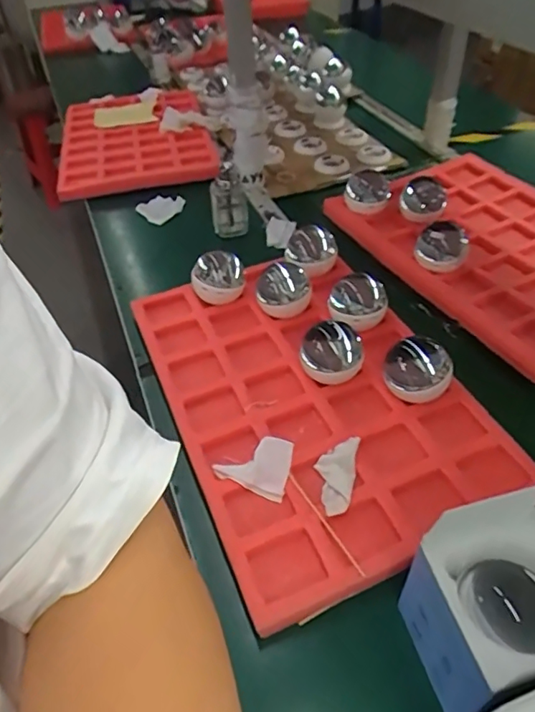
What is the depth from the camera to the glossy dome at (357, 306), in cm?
70.4
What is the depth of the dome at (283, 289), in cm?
73.1
